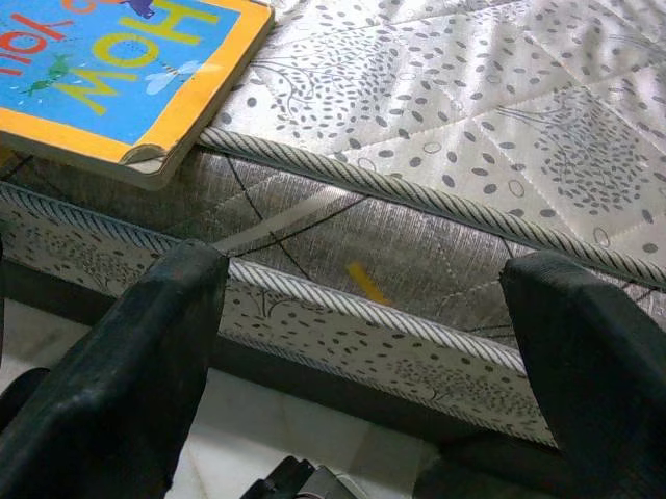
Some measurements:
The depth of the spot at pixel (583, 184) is 9.0 inches.
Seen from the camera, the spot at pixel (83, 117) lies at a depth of 7.5 inches.
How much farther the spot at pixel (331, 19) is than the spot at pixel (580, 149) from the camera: 1.7 inches.
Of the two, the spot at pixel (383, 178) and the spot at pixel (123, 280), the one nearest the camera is the spot at pixel (383, 178).
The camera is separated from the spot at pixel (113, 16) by 9.4 inches.
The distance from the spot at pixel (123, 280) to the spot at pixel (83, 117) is 6.3 inches.
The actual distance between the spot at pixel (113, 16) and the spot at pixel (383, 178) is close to 7.1 inches.
